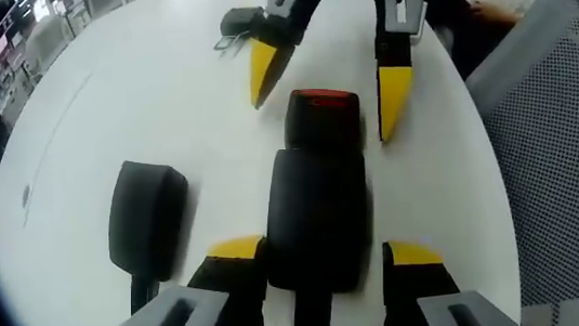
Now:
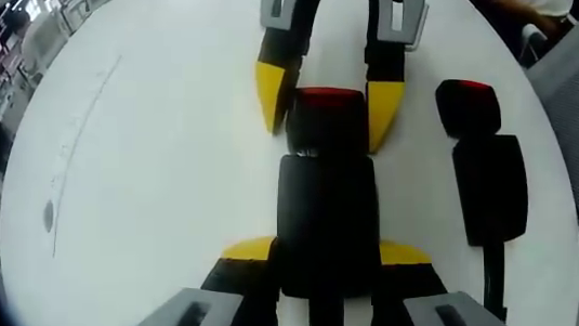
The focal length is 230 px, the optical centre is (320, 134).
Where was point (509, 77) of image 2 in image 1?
[431, 83]
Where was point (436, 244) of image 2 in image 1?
hidden
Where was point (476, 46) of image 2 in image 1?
hidden
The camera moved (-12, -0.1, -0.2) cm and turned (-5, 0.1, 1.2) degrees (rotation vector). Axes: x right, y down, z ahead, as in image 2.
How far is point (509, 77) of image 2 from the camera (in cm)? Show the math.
In image 1: (431, 83)
Lens distortion: too large to triangulate
Estimated depth ~ 20.3 cm
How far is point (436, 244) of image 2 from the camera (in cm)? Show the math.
In image 1: hidden, so can't triangulate
Estimated depth ~ 11.8 cm
